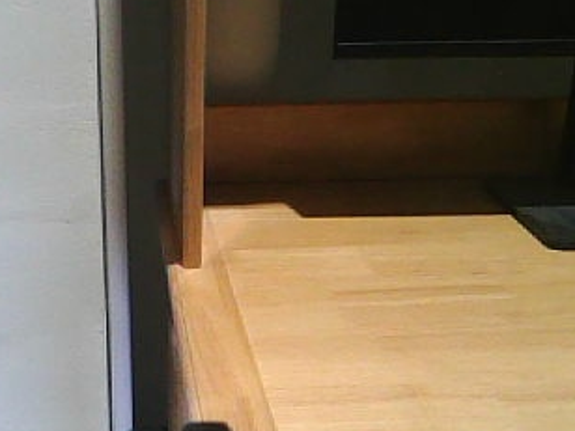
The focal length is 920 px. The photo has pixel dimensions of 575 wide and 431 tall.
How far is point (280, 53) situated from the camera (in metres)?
0.982

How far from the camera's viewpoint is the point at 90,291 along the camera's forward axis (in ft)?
2.399

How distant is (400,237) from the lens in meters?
0.821

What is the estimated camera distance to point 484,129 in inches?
38.63

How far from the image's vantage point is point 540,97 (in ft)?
3.225

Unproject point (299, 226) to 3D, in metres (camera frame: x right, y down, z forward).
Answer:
(0.011, 0.010, 0.839)

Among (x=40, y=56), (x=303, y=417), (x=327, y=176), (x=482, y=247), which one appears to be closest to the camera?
(x=303, y=417)

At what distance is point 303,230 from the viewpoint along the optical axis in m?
0.829

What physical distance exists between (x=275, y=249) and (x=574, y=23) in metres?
0.313

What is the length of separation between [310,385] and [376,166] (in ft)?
1.423

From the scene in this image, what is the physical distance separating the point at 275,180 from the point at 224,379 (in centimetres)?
40.9

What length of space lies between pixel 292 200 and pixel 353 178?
9.6cm

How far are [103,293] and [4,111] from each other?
0.549 feet

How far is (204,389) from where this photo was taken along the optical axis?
56.5 centimetres

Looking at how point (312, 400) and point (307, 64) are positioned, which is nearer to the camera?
point (312, 400)

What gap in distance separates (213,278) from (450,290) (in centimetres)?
18.0

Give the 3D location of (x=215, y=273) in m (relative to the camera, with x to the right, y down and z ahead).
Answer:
(-0.057, 0.047, 0.738)

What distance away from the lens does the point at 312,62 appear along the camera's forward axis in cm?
99.2

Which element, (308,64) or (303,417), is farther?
(308,64)

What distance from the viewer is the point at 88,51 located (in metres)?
0.665

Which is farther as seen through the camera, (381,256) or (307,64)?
(307,64)

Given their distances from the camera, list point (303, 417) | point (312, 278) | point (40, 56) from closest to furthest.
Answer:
point (303, 417) < point (40, 56) < point (312, 278)

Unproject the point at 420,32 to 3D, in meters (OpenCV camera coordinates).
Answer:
(0.108, -0.150, 0.793)
